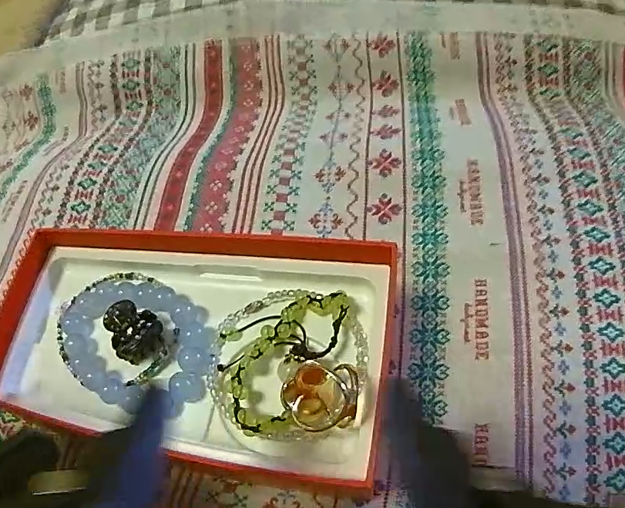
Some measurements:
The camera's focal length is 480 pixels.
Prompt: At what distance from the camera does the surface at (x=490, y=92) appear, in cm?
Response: 29.8 centimeters.

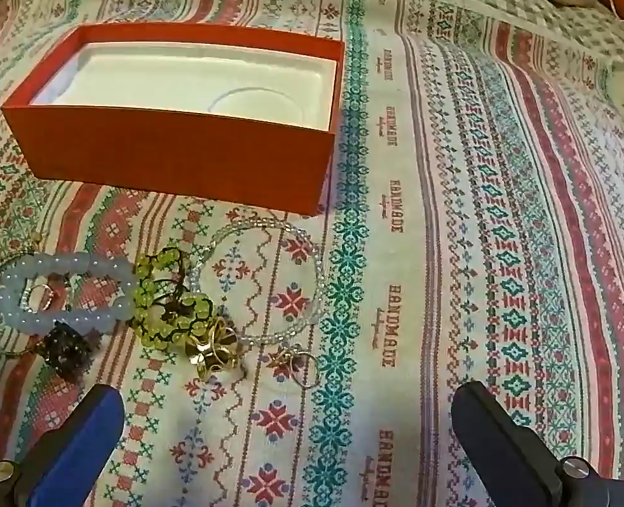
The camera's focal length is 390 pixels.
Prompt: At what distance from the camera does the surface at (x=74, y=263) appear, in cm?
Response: 17.3 centimeters.

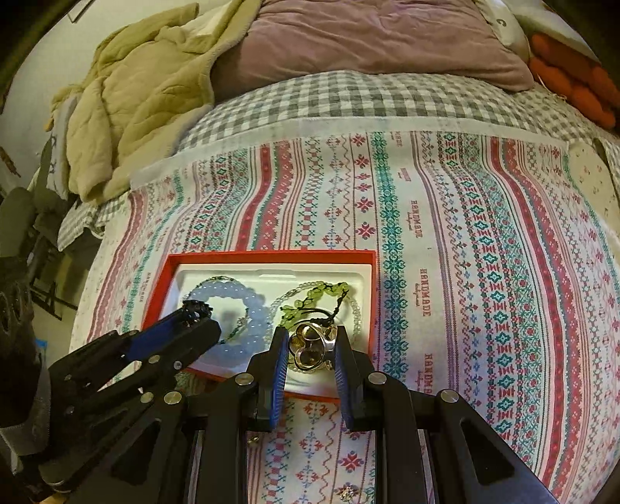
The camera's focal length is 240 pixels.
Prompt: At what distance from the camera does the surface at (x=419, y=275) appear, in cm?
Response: 18.4 centimeters.

